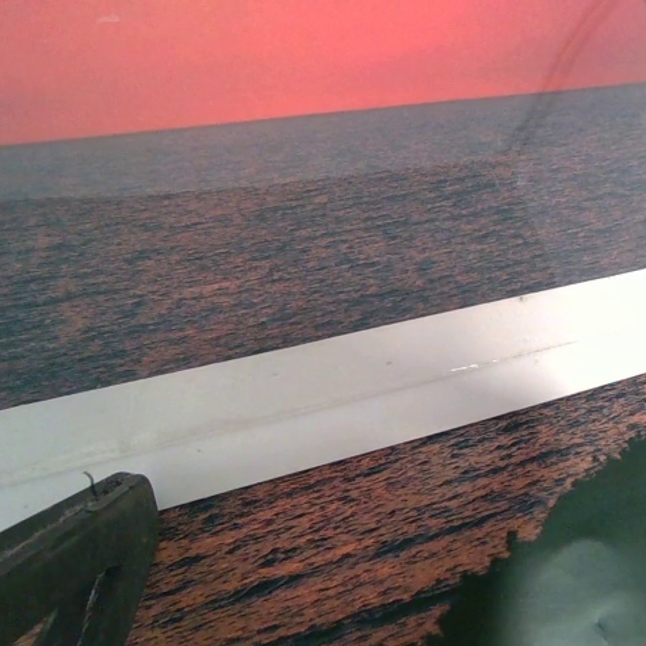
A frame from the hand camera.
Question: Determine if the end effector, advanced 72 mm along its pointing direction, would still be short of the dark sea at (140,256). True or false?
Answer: False

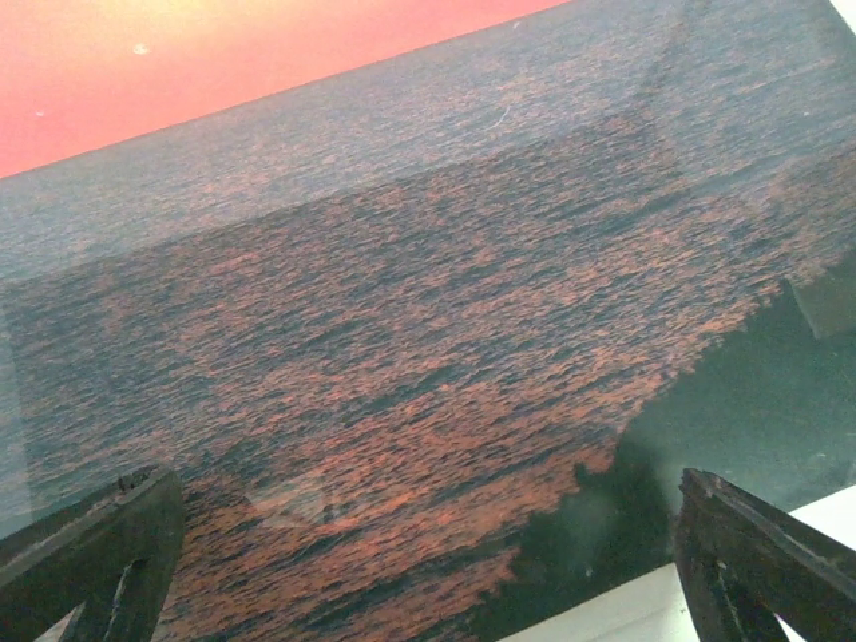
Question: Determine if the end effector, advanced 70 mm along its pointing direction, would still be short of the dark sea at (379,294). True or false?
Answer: False

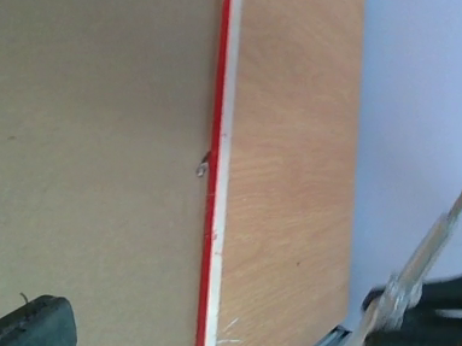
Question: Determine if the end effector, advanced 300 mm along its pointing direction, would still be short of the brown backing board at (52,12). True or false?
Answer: False

